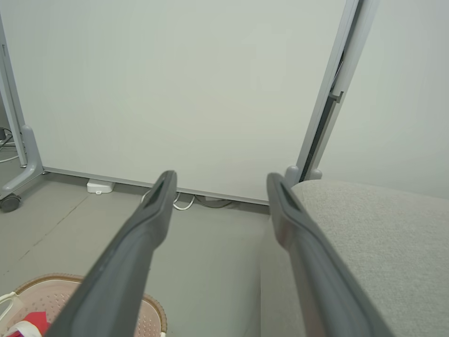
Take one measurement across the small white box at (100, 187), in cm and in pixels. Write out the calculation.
Real size ≈ 9.8 cm
Endpoints: (86, 185), (112, 189)
Apparent size = √((112 − 86)² + (189 − 185)²) = 26 px
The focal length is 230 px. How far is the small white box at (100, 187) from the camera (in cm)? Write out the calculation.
Depth = focal length × real size / apparent size = 230 × 9.8 / 26 = 86.7 cm
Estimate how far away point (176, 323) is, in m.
0.524
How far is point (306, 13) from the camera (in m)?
0.564
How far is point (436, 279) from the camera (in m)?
0.267
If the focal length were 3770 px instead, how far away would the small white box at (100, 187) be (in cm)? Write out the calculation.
Depth = focal length × real size / apparent size = 3770 × 9.8 / 26 = 1421.0 cm
